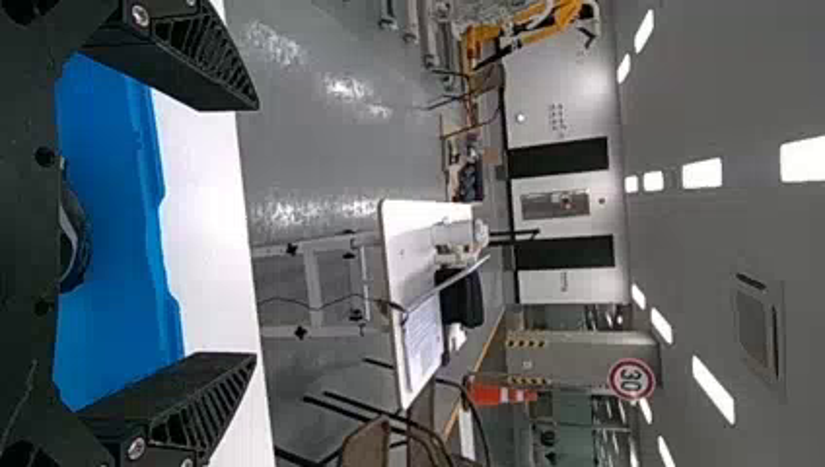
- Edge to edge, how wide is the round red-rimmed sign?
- Around 0.46 m
